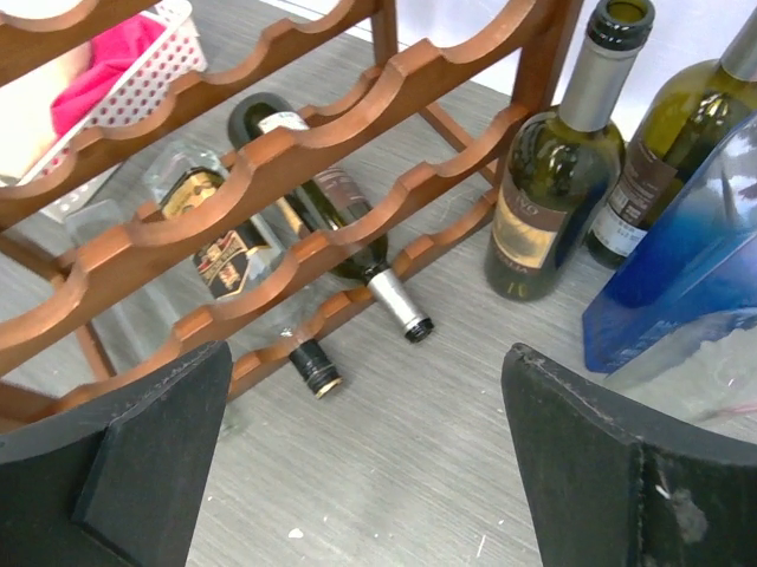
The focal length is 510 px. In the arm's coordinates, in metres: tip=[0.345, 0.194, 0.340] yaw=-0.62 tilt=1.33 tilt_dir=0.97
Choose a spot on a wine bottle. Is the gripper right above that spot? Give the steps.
Wine bottle: pixel (558, 189)
Spot straight below the gripper: (396, 475)
Gap right in the image ≈ 0.113 m
Gap up in the image ≈ 0.151 m
Image right, in the arm's axes = (cos(yaw), sin(yaw)) = (cos(-0.62), sin(-0.62)) = (0.814, -0.581)
Image up, in the arm's axes = (-sin(yaw), cos(yaw)) = (0.581, 0.814)
Move = gap right * image right + gap up * image up = 0.113 * (0.814, -0.581) + 0.151 * (0.581, 0.814) = (0.180, 0.057) m
New position = tip + move = (0.345, 0.194) + (0.180, 0.057) = (0.525, 0.251) m
Distance to move = sqrt(0.180^2 + 0.057^2) = 0.189 m
Lined up (within 0.02 m)? 0.189 >= 0.02, so no
